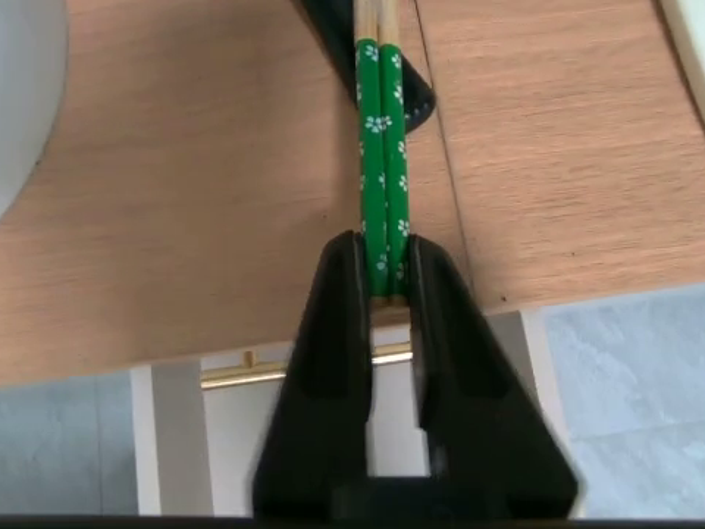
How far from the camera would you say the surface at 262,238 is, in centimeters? Approx. 14 centimeters
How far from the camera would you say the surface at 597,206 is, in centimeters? Approx. 14 centimeters
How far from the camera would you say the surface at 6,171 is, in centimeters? Approx. 14 centimeters
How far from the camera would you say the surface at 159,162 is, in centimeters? Approx. 15 centimeters
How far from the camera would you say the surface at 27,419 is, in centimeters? Approx. 86 centimeters
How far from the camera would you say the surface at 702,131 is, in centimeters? Approx. 14 centimeters
